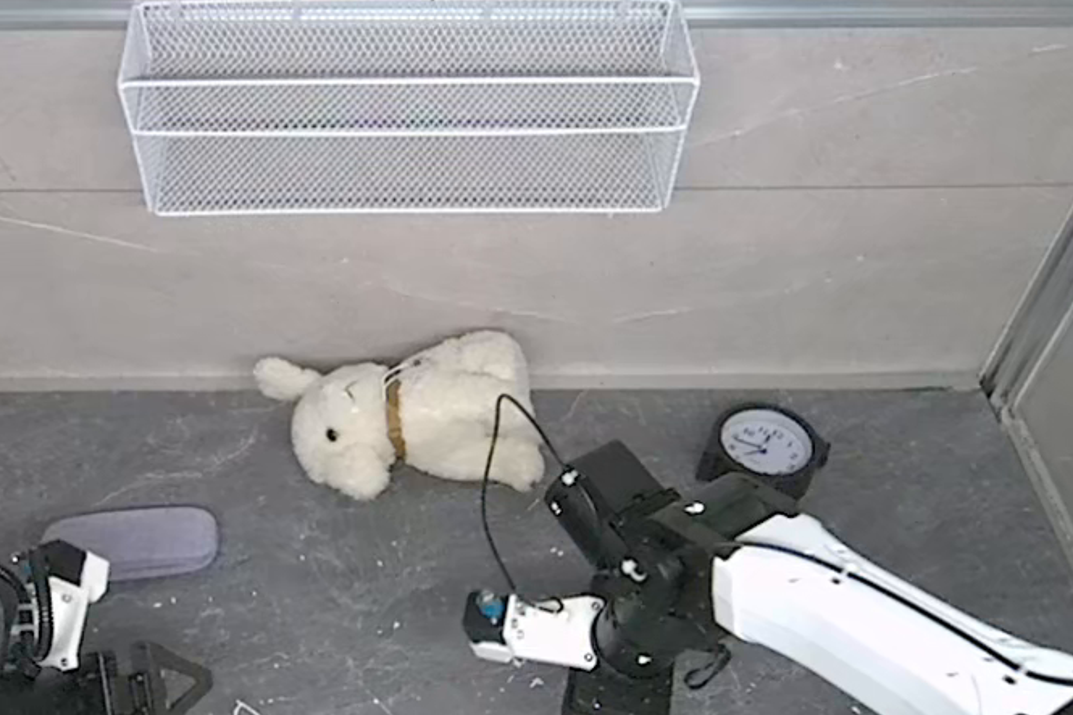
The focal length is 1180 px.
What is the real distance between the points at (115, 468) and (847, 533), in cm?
71.0
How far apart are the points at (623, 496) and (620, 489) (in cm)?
0.5
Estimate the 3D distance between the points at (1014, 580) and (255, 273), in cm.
77.2
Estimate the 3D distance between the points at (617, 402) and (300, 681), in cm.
45.2
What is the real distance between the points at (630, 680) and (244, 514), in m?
0.460
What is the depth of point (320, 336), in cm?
122.3
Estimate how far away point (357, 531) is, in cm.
111.4
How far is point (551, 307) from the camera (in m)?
1.194
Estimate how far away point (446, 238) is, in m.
1.133
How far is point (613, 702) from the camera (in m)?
0.789
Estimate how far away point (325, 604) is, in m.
1.063
